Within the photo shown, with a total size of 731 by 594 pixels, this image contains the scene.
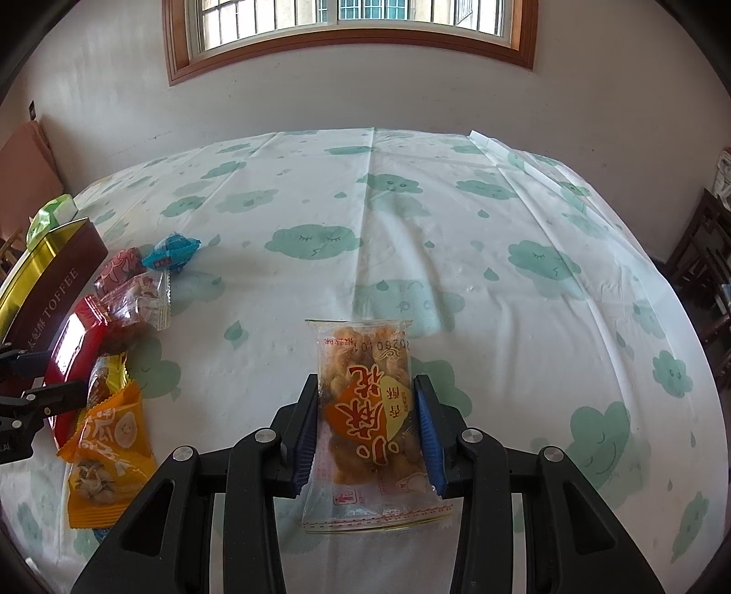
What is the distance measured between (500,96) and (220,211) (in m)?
1.127

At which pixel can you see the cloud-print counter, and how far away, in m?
[411, 220], 0.226 m

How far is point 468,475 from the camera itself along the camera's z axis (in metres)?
0.064

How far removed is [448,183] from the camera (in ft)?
0.913

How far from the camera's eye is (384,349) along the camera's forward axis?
0.395 feet

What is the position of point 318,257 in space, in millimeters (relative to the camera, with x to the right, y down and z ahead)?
(-34, -37, 194)

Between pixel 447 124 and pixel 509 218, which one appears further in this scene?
pixel 447 124

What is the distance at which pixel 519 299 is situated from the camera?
0.169 meters

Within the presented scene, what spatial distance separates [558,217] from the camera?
0.248 meters

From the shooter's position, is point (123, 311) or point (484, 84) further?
point (484, 84)

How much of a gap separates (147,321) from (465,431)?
17.9cm

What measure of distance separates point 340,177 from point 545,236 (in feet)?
0.721

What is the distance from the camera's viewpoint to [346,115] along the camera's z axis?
91.9 cm

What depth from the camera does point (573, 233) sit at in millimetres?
229

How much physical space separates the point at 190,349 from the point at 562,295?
10.00 inches

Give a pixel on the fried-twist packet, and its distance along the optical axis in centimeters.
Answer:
(365, 411), 10.4 centimeters

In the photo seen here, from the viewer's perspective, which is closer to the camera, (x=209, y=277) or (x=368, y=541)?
(x=368, y=541)

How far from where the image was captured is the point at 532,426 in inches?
4.52

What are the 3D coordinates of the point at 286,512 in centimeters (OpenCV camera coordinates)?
(-3.4, 8.5, 9.3)
